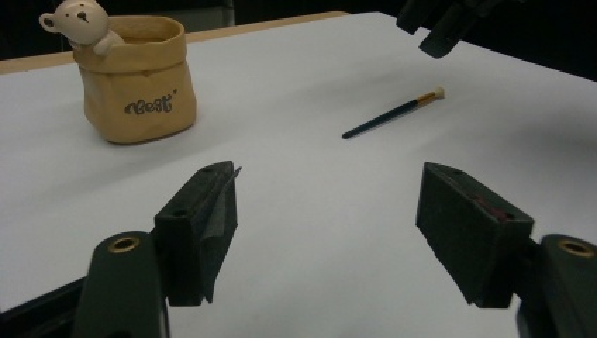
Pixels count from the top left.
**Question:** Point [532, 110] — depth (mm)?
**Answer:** 355 millimeters, roughly.

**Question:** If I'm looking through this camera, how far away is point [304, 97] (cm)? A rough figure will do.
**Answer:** About 33 centimeters from the camera.

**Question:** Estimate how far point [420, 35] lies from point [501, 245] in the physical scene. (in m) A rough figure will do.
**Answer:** Close to 0.56 meters.

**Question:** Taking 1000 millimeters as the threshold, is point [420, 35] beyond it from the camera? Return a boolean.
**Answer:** false

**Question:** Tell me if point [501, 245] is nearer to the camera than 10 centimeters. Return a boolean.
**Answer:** true

